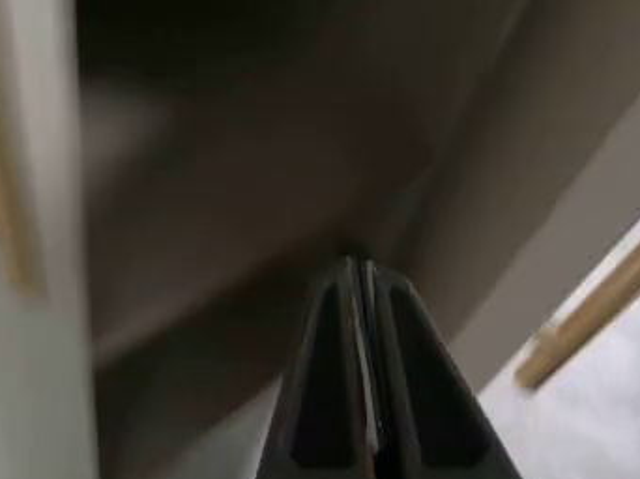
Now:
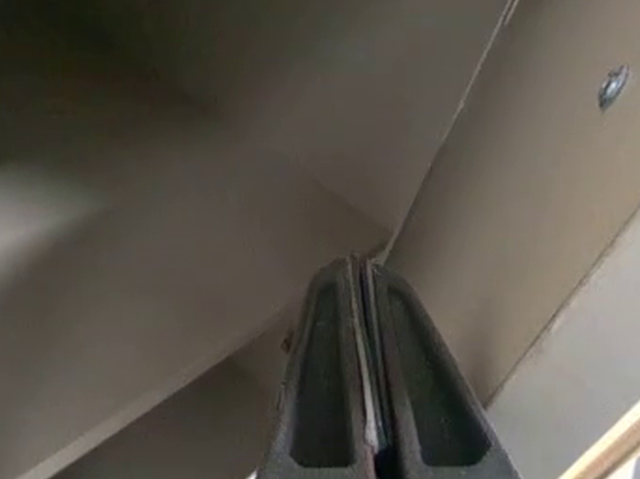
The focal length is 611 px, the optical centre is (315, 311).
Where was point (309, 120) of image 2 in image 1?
[372, 30]
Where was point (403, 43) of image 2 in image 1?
out of view
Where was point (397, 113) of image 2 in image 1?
[455, 24]
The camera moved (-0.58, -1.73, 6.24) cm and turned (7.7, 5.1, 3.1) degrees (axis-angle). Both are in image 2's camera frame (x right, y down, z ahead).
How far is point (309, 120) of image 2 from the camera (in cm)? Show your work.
Match in image 1: (372, 30)
Lens distortion: small
With the camera's turn undone = (372, 30) rotated by (-7.7, -5.1, -3.1) degrees = (304, 124)
Parallax in x = 304 - 309 = -5 px, too small to triangulate
Depth ≈ 50.9 cm
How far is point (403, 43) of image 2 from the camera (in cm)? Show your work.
Match in image 1: out of view, so can't triangulate
Depth ≈ 43.4 cm
